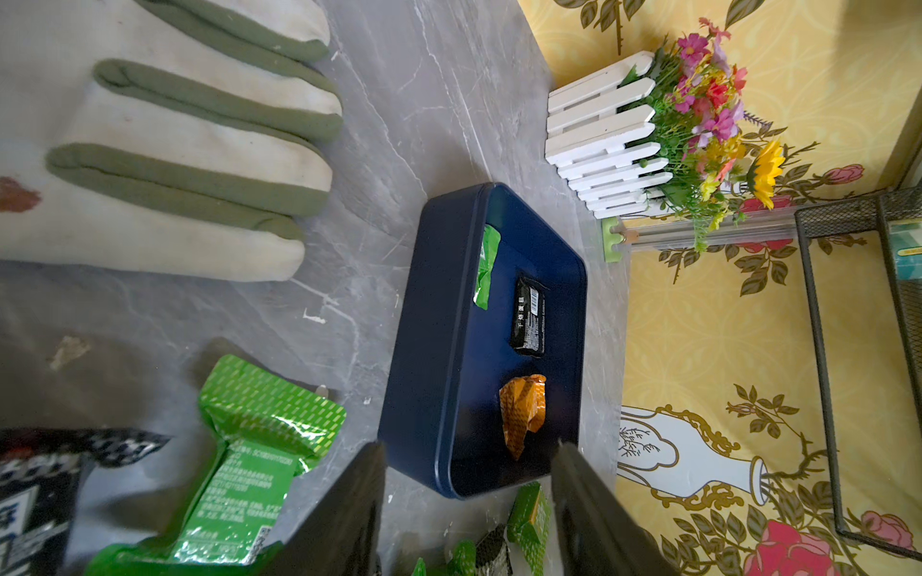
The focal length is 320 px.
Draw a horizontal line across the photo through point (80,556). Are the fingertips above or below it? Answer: above
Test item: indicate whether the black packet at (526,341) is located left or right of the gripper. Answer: right
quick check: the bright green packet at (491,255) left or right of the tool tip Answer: right
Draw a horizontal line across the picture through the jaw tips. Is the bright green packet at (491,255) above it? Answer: yes
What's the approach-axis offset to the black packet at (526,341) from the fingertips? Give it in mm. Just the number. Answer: 196
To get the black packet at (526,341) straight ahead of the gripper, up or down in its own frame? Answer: down
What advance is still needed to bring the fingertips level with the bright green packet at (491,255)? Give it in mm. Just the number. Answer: 208
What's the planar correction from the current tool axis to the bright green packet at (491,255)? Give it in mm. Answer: right: 26, down: 25
